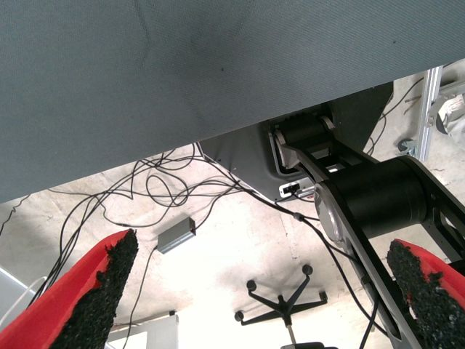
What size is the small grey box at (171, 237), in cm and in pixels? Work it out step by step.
True size ≈ 23.3 cm
Edge pixels: (157, 246), (195, 224)
Size in pixels = √((195 − 157)² + (246 − 224)²) = 44 px
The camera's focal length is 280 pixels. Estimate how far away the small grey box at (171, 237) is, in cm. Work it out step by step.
Depth = focal length × true size / size in pixels = 280 × 23.3 / 44 = 148.3 cm
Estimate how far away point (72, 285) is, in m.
0.07
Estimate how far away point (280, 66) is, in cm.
17.1
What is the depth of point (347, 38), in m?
0.17
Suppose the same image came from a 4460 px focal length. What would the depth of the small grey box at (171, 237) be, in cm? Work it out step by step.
Depth = focal length × true size / size in pixels = 4460 × 23.3 / 44 = 2361.8 cm
